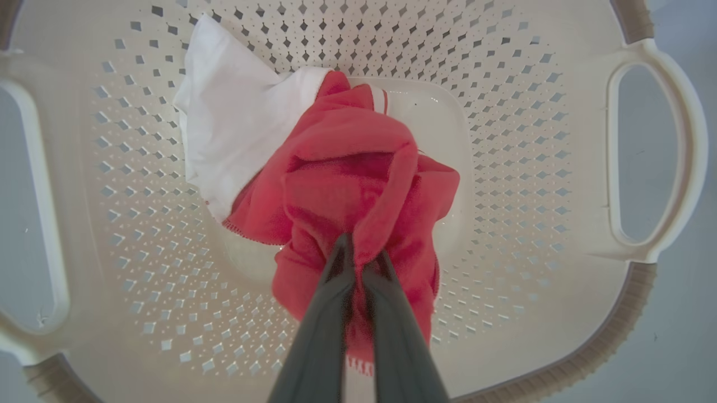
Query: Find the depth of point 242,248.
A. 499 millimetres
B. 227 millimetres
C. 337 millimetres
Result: B
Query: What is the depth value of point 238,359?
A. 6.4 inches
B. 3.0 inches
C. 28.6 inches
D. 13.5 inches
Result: A
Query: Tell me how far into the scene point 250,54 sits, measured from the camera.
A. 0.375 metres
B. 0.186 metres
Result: B
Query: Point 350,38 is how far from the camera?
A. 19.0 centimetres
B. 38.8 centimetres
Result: A
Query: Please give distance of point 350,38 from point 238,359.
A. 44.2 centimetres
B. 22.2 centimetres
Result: B
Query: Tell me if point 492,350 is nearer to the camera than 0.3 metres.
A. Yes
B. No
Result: A
